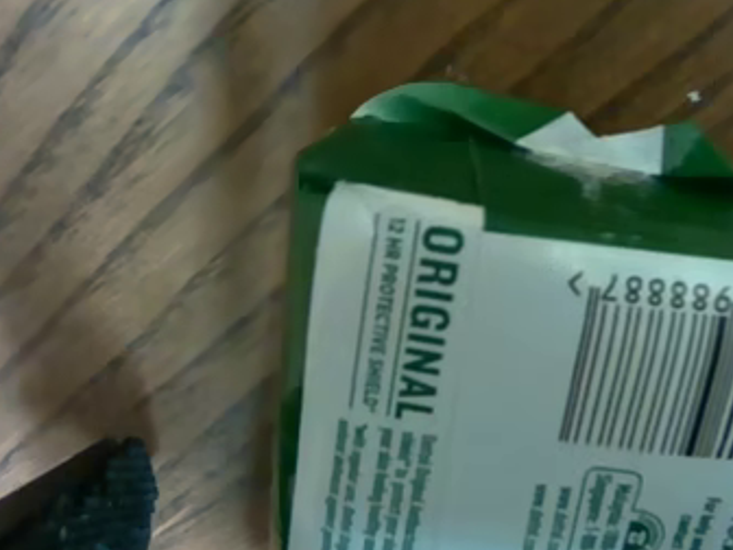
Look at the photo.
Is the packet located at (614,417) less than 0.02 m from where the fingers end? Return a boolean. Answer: false
